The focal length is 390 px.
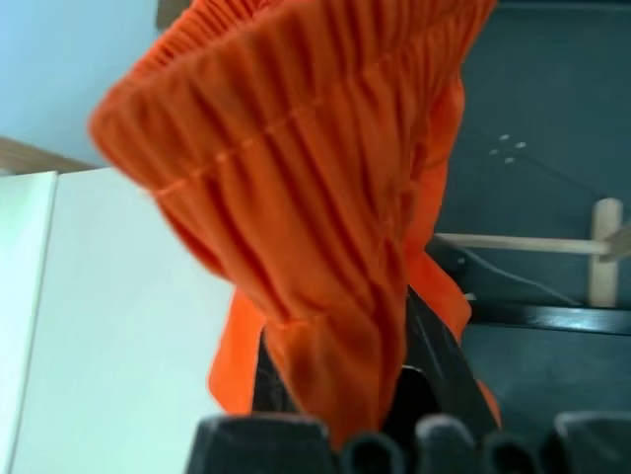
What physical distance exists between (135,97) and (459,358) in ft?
0.231

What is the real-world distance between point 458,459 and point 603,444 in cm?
1.7

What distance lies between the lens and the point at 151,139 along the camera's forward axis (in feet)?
0.220

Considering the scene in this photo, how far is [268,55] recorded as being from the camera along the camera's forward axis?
0.214ft

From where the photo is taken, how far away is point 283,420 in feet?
0.157

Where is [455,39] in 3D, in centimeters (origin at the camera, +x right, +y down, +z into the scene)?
(2.9, -4.0, 7.9)

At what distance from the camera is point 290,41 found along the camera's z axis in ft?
0.213

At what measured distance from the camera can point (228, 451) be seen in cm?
4.3

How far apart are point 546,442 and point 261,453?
3.4 centimetres

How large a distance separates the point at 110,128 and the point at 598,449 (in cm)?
8.2

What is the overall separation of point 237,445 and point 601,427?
4.3cm

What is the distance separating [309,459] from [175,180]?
49 mm

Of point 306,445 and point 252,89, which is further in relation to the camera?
point 252,89

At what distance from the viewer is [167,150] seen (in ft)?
0.223

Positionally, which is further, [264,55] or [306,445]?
[264,55]

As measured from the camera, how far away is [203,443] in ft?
0.143

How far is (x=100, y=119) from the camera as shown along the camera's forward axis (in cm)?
6.6

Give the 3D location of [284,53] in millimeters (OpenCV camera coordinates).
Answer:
(-4, -31, 65)

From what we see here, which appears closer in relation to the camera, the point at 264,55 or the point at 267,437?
the point at 267,437

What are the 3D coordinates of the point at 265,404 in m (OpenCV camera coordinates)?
(-0.007, 0.026, 0.061)

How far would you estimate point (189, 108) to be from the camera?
6.6 cm
